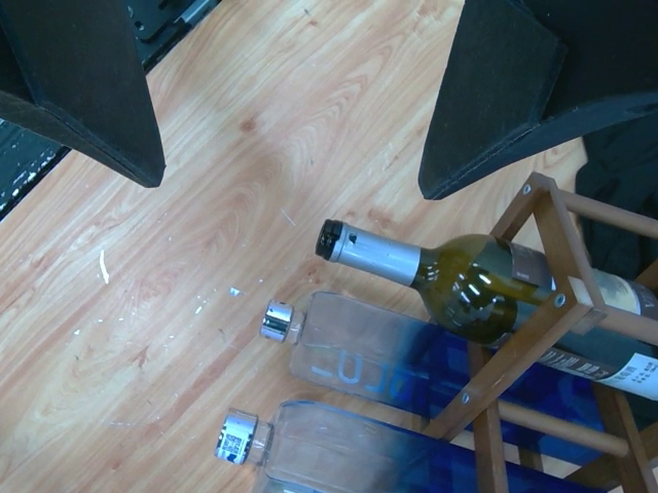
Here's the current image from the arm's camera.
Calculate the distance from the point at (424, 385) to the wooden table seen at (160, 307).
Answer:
~26 cm
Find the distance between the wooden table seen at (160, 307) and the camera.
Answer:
~44 cm
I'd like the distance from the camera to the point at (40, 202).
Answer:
~43 cm
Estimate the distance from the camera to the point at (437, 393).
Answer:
~37 cm
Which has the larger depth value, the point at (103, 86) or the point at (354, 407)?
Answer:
The point at (354, 407)
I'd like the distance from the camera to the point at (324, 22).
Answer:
~47 cm
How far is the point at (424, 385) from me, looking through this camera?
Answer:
~37 cm
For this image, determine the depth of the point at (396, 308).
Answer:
~47 cm
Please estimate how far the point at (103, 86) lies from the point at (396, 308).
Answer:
~40 cm
